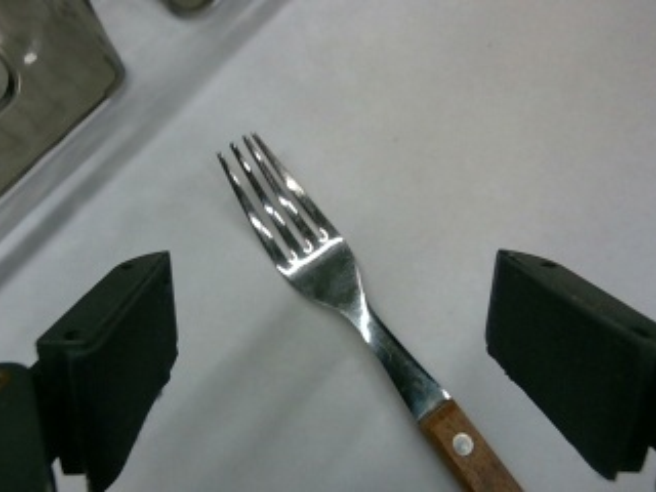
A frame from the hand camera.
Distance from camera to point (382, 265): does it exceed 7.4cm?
yes
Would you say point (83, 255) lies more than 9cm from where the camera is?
yes
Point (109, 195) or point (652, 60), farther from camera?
point (652, 60)
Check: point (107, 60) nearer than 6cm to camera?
no
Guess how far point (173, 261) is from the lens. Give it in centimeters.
15.1
